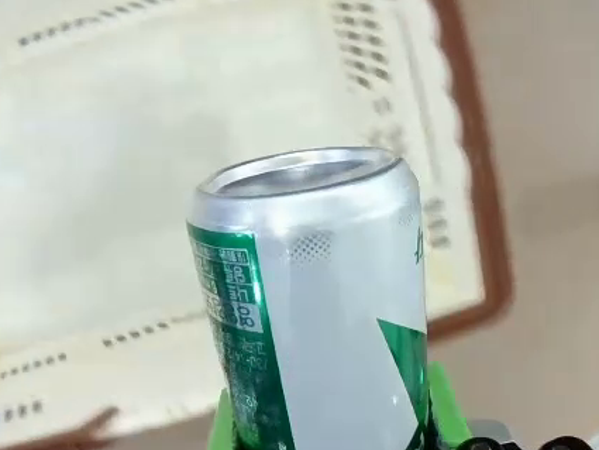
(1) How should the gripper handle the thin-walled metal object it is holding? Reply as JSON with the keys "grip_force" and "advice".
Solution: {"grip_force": "gentle", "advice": "Hold it by the sides and keep it upright, without squeezing hard enough to dent it."}
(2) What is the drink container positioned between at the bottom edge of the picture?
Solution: Two bright green gripper fingers
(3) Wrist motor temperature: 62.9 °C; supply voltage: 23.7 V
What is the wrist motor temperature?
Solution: 62.9 °C
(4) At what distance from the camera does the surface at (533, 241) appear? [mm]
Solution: approximately 501 millimeters
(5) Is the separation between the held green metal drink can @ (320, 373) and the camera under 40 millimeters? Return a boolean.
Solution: false
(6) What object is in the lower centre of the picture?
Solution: A silver and green drink can
